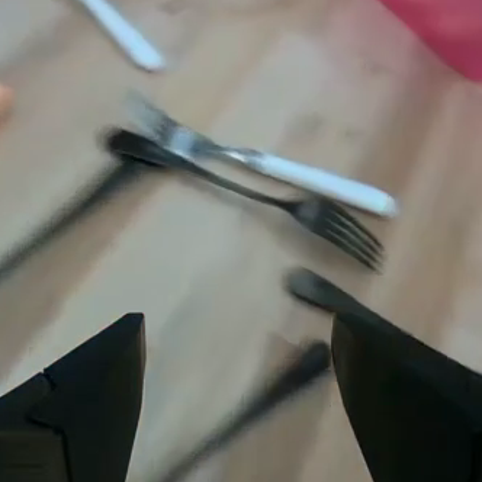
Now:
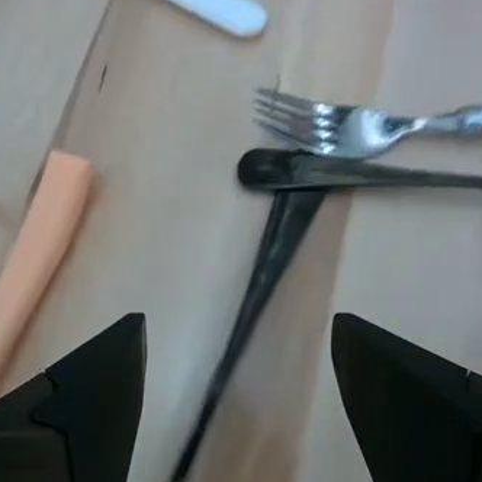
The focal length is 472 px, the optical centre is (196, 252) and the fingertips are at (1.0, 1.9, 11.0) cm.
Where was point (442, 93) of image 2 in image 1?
[246, 141]
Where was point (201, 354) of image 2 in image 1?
[10, 241]
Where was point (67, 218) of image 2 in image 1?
out of view
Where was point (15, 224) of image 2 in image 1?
out of view
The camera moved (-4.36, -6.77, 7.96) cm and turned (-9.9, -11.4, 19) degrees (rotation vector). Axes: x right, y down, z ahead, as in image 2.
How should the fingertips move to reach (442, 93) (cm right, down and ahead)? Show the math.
Match in image 1: (246, 141)
Lens distortion: small
Corrected for the turn = (246, 141) rotated by (9.9, 11.4, -19) degrees = (291, 18)
Shift in x = 291 - 442 = -151 px
Pixels from centre = 291 - 196 = 95 px
Depth = (focal length · move right - pixels from centre · move ahead) / shift = (472 · (-4.36) - 95 · 7.96) / (-151) = (-2057.92 - 756.2) / (-151) = -2814.12 / (-151) = 18.6 cm
Right of the camera = (x - centre x) · depth / focal length = (442 - 196) · 18.6 / 472 = 9.7 cm
Down from the camera = (y - centre y) · depth / focal length = (93 - 252) · 18.6 / 472 = -6.3 cm
From the fingertips = (right, down, depth) - fingertips = (9.7, -6.3, 18.6) - (1.0, 1.9, 11.0) = (8.7, -8.2, 7.6) cm
Between the fingers? no
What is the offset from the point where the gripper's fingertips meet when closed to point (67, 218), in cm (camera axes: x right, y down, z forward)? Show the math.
Match in image 1: out of view, so can't triangulate
Depth by eye ≈ 17.7 cm
Right of the camera = (x - centre x) · depth / focal length = (67 - 196) · 17.7 / 472 = -4.8 cm
Down from the camera = (y - centre y) · depth / focal length = (218 - 252) · 17.7 / 472 = -1.3 cm
From the fingertips = (right, down, depth) - fingertips = (-4.8, -1.3, 17.7) - (1.0, 1.9, 11.0) = (-5.8, -3.2, 6.7) cm
Between the fingers? no
